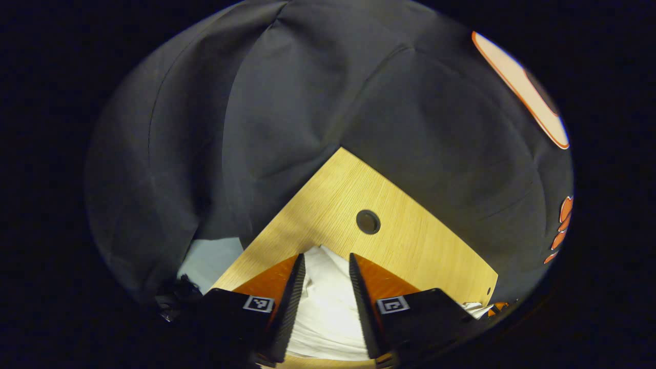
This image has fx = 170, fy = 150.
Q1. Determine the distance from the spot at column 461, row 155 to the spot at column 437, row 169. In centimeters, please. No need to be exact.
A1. 7 centimeters

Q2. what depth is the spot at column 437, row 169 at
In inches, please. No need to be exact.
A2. 12 inches

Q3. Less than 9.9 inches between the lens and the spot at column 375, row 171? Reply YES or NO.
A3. NO

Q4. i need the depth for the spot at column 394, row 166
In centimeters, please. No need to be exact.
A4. 37 centimeters

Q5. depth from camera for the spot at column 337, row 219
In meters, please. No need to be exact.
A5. 0.31 meters

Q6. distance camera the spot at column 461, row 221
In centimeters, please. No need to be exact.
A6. 34 centimeters

